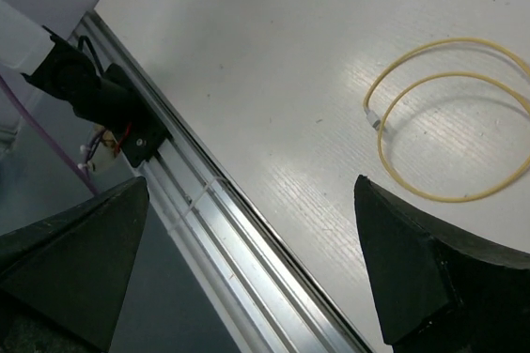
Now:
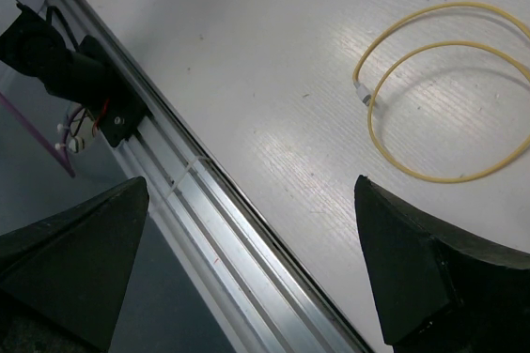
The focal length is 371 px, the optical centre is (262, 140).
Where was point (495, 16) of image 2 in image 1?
[493, 50]
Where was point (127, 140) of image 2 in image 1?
[147, 161]
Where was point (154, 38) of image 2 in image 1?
[176, 67]
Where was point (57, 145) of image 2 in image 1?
[80, 165]
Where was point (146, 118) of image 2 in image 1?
[166, 141]
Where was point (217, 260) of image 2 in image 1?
[232, 276]
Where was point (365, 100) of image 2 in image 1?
[374, 125]
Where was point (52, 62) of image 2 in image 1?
[83, 86]
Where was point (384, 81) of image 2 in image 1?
[393, 108]
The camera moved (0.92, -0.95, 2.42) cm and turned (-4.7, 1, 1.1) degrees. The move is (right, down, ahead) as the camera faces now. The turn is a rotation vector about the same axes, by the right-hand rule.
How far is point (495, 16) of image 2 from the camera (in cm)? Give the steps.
Same point in image 1: (493, 50)
Lens distortion: small
Corrected for the turn = (493, 50) rotated by (4.7, -1, -1.1) degrees = (487, 14)
Parallax in x = 487 - 495 = -8 px, too small to triangulate
Depth by eye ~ 27.1 cm
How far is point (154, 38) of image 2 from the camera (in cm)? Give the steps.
Same point in image 1: (176, 67)
Lens distortion: small
Corrected for the turn = (176, 67) rotated by (4.7, -1, -1.1) degrees = (166, 36)
Parallax in x = 166 - 154 = 12 px
Pixels from centre = 166 - 262 = -96 px
Depth = (focal length * move right - pixels from centre * move ahead) / parallax = (371 * 0.92 - (-96) * 2.42) / 12 = (341.32 - (-232.32)) / 12 = 573.64 / 12 = 47.8 cm
